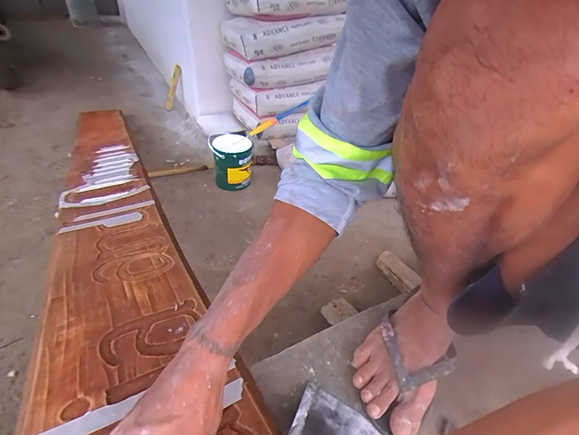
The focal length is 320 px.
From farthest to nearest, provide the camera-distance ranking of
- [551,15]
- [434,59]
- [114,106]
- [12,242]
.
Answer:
[114,106] → [12,242] → [434,59] → [551,15]

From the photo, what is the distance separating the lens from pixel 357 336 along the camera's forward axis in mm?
469

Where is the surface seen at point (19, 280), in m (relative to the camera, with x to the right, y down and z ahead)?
(-0.838, 0.195, 0.994)

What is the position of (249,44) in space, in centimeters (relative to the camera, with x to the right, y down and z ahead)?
(-18.0, -78.2, 144.7)

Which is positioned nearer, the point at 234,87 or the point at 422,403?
the point at 422,403

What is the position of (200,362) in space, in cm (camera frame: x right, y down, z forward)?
(-7.3, 11.9, 26.3)

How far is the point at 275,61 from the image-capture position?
1.515 metres

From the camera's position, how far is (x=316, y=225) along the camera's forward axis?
33.1cm

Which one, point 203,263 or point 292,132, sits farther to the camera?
point 292,132

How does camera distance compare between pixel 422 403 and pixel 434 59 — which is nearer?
pixel 434 59

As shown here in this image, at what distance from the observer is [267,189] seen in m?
1.508

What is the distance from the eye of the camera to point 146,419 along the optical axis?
0.791ft

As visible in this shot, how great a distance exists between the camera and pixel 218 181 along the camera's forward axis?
1.440 meters

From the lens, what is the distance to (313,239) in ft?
1.084

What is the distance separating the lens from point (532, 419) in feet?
0.531

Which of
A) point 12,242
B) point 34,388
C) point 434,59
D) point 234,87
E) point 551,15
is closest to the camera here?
point 551,15

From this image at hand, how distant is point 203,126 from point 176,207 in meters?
0.640

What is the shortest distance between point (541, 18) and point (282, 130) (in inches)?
65.41

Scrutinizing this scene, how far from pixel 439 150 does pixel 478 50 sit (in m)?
0.047

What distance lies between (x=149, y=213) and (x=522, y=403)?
2.463 ft

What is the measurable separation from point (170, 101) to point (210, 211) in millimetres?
1087

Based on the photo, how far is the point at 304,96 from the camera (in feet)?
5.438

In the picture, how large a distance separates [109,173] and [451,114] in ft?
3.469
